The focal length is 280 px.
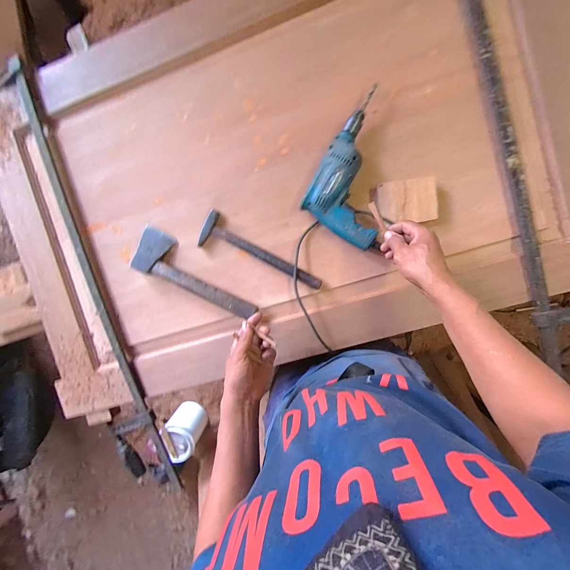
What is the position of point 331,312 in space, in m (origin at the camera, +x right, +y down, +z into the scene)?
(0.105, 0.061, 0.628)

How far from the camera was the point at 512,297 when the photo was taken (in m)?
0.574

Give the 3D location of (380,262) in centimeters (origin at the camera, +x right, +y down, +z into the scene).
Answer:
(20.4, -4.8, 60.1)

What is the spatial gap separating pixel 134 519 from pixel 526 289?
229.4cm

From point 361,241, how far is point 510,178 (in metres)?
0.318

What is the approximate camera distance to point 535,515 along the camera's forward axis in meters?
0.178

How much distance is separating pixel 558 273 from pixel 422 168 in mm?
344

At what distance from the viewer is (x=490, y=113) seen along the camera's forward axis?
0.544 meters

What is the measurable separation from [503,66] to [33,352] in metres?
2.026

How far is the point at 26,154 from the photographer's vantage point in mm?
675

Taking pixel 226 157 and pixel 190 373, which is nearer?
pixel 226 157

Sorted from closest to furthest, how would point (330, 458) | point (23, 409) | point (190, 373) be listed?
1. point (330, 458)
2. point (190, 373)
3. point (23, 409)

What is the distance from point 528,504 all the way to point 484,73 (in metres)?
0.690

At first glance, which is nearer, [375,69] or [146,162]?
[375,69]

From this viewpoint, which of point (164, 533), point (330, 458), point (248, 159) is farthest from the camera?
point (164, 533)

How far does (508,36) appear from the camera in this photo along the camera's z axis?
53.7 cm

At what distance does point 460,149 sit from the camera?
565 millimetres

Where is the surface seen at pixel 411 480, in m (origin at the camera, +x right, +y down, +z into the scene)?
(0.102, 0.157, 0.225)

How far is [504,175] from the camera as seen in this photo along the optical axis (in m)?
0.553

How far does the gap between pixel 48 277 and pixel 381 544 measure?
0.855m

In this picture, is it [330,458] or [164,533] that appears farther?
[164,533]

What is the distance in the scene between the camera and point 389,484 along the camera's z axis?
22.8 centimetres

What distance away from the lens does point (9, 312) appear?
776 mm
